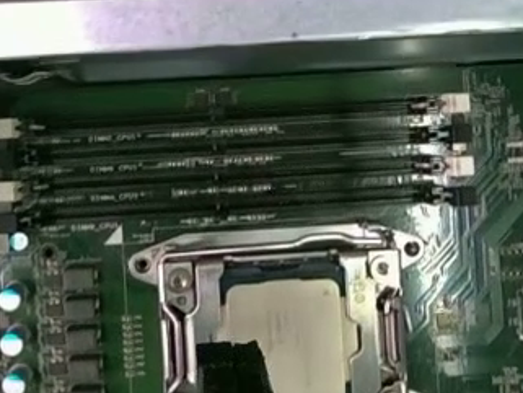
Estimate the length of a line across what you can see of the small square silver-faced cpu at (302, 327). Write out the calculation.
True size ≈ 8.3 cm
Endpoints: (164, 335), (406, 322)
Apparent size = sqrt((406 - 164)^2 + (335 - 322)^2) = 242 px
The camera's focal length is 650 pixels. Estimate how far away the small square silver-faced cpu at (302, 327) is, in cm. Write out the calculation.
Distance from the camera = focal length * true size / apparent size = 650 * 8.3 / 242 = 22.3 cm
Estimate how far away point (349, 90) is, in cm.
22.5
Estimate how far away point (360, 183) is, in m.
0.224
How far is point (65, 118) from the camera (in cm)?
22.3
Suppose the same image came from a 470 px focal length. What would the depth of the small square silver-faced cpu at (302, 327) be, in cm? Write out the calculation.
Distance from the camera = focal length * true size / apparent size = 470 * 8.3 / 242 = 16.1 cm
